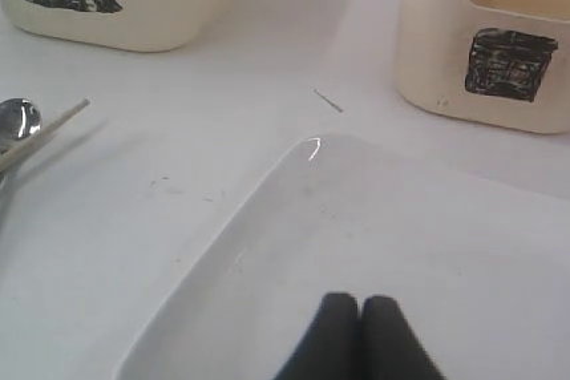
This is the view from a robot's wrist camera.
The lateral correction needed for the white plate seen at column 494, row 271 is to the right.
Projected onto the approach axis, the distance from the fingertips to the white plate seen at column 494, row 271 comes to 22.4 centimetres.
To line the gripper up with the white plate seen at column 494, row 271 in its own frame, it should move 8.0 centimetres right and 11.5 centimetres down.
